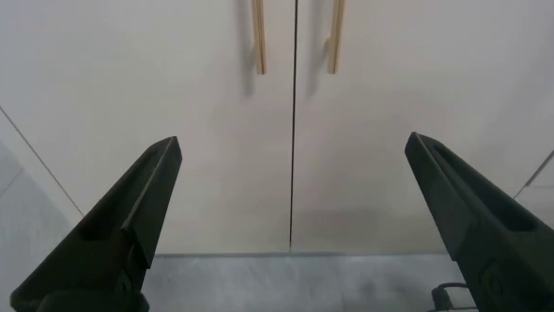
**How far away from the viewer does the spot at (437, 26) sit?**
0.340 meters

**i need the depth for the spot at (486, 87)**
0.399 meters

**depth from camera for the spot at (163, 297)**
0.728 meters

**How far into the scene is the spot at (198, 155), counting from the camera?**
0.465 meters

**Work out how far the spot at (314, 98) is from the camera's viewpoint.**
0.401 meters

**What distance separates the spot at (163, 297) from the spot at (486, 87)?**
0.769 meters

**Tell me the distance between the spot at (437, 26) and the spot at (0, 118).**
0.560 meters

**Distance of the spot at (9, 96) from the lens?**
0.379 meters

